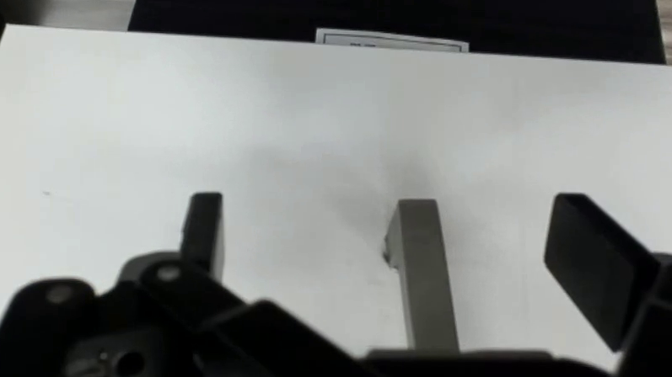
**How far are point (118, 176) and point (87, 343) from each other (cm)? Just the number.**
12.1

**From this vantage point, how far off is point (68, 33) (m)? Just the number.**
0.232

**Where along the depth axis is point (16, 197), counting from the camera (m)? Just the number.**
0.206

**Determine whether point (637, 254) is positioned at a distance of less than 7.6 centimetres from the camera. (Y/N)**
N

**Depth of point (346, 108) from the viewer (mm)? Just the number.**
234

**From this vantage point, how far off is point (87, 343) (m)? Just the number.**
0.102

